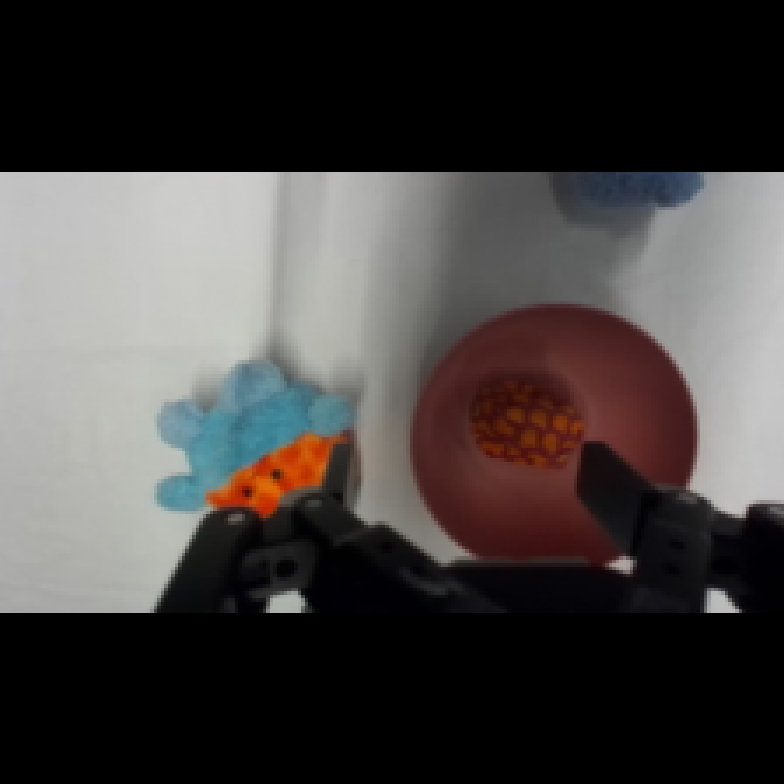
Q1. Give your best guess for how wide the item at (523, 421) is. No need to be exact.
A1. 3 in or so.

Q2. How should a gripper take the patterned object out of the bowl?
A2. Lower the open fingers around its sides, close gently, and lift straight up without hitting the rim.

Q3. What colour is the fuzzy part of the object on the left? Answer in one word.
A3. Blue

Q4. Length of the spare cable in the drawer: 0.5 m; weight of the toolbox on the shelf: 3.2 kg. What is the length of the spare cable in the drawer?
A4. 0.5 m

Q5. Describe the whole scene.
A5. A dark red bowl holding a rounded orange and maroon patterned object sits on a white cloth surface. To its left is a light blue fuzzy object with a bright orange patch, and another fuzzy blue thing is partly visible at the top. Black gripper fingers reach in from the bottom of the view.

